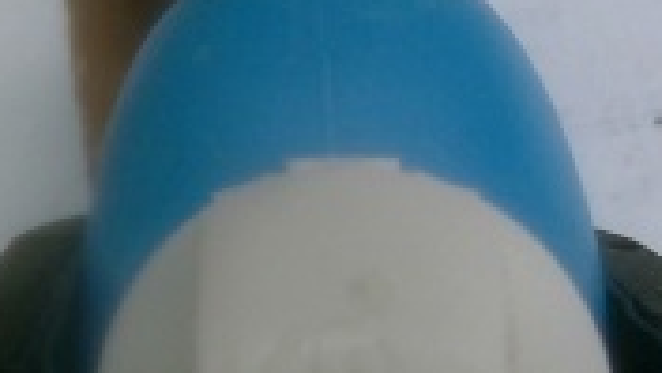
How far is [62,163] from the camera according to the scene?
41.6 cm

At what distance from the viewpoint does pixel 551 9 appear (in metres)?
0.425

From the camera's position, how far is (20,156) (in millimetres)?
416

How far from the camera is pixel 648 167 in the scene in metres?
0.415
